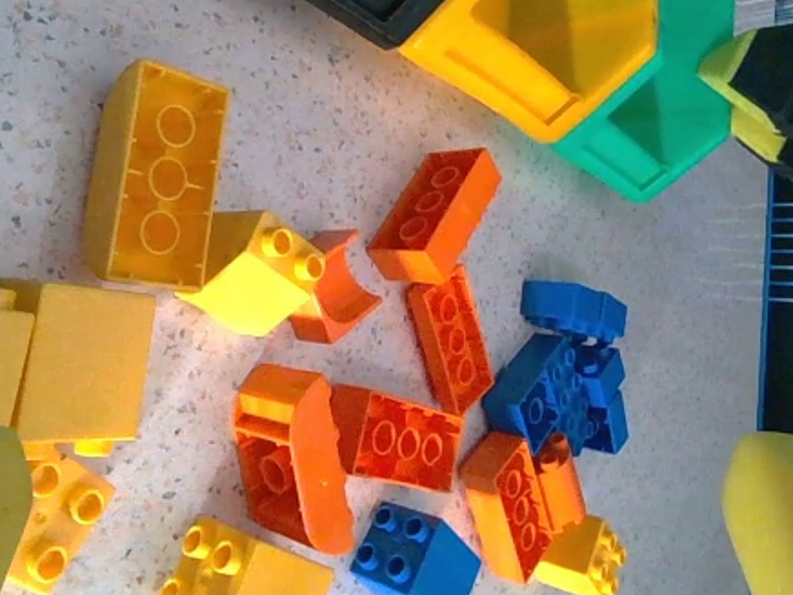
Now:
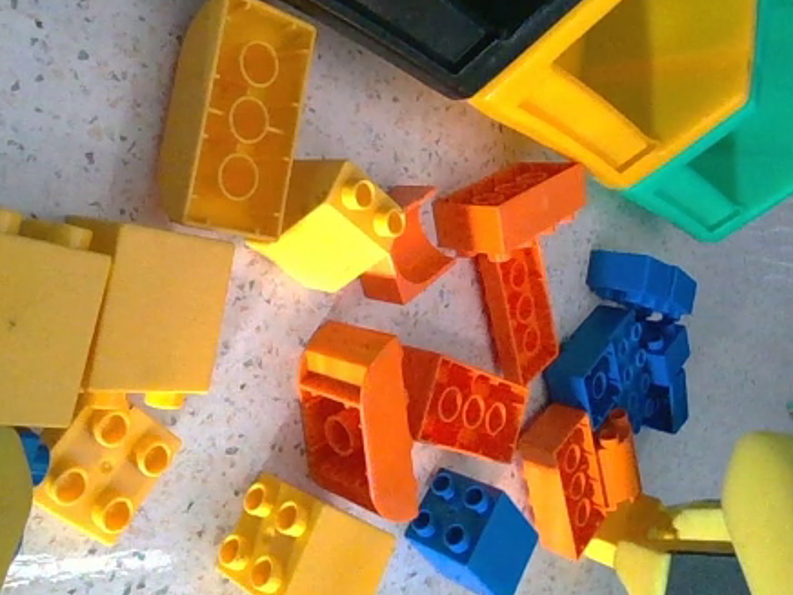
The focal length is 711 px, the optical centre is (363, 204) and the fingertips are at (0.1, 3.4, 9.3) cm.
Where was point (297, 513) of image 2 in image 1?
[232, 551]
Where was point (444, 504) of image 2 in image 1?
[387, 537]
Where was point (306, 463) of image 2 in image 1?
[245, 503]
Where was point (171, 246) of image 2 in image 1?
[93, 301]
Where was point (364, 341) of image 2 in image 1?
[294, 381]
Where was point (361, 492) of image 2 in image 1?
[298, 528]
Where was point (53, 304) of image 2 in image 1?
out of view
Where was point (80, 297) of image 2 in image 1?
[4, 354]
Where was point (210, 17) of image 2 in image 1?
[126, 86]
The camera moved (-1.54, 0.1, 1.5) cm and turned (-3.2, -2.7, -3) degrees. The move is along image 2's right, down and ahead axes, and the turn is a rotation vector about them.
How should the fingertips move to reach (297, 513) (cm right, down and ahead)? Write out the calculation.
Same point in image 1: (232, 551)
Lens distortion: small
With the camera's turn undone = (232, 551) rotated by (3.2, 2.7, 3) degrees = (253, 494)
Parallax in x = 253 - 297 = -44 px
Pixels from centre = 253 - 363 = -110 px
Depth = (focal length × move right - pixels from centre × move ahead) / parallax = (711 × (-1.54) - (-110) × 1.5) / (-44) = (-1094.94 - (-165)) / (-44) = -929.94 / (-44) = 21.1 cm
Right of the camera = (x - centre x) × depth / focal length = (297 - 363) × 21.1 / 711 = -2.0 cm
Down from the camera = (y - centre y) × depth / focal length = (513 - 204) × 21.1 / 711 = 9.2 cm
Offset = (right, down, depth) - fingertips = (-2.0, 9.2, 21.1) - (0.1, 3.4, 9.3) = (-2.1, 5.8, 11.8) cm
Between the fingers? no
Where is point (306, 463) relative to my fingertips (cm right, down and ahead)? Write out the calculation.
Same point in image 1: (245, 503)
Lens distortion: small
With the camera's turn undone = (245, 503) rotated by (3.2, 2.7, 3) degrees = (267, 450)
Parallax in x = 267 - 306 = -39 px
Pixels from centre = 267 - 363 = -96 px
Depth = (focal length × move right - pixels from centre × move ahead) / parallax = (711 × (-1.54) - (-96) × 1.5) / (-39) = (-1094.94 - (-144)) / (-39) = -950.94 / (-39) = 24.4 cm
Right of the camera = (x - centre x) × depth / focal length = (306 - 363) × 24.4 / 711 = -2.0 cm
Down from the camera = (y - centre y) × depth / focal length = (463 - 204) × 24.4 / 711 = 8.9 cm
Offset = (right, down, depth) - fingertips = (-2.0, 8.9, 24.4) - (0.1, 3.4, 9.3) = (-2.1, 5.5, 15.1) cm
Between the fingers? no
